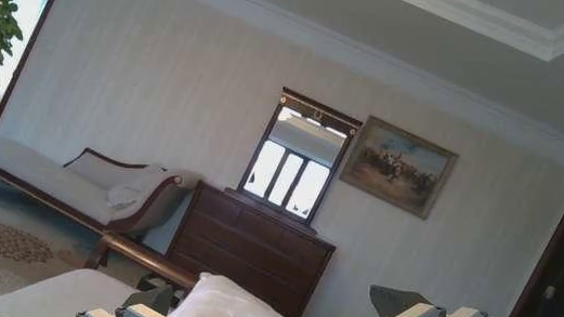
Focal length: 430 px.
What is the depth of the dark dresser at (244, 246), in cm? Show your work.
Physical span ≈ 112.7 cm
Opposite edges: (184, 217), (317, 281)
Span in pixels = sqrt((317 - 184)^2 + (281 - 217)^2) = 148 px
Depth = focal length * physical span / span in pixels = 430 * 112.7 / 148 = 327.4 cm
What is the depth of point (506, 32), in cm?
258.4
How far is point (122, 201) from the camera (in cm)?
324.6
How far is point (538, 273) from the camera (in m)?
3.385
